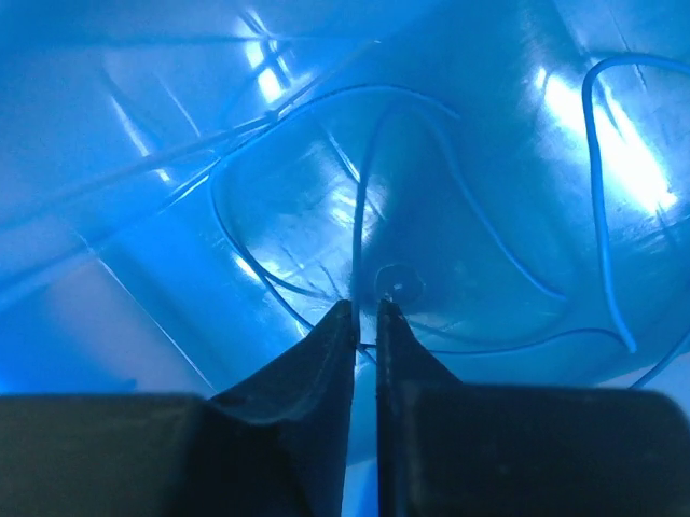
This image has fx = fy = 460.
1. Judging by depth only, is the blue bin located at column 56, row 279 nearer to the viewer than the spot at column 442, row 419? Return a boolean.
false
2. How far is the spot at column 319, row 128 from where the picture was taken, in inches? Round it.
I'd say 5 in.
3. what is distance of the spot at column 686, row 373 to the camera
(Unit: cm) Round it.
That's 13 cm.
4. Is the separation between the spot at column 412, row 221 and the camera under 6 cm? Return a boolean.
false
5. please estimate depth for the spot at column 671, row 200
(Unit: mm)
117 mm or so.
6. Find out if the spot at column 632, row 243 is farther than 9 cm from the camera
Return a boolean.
true
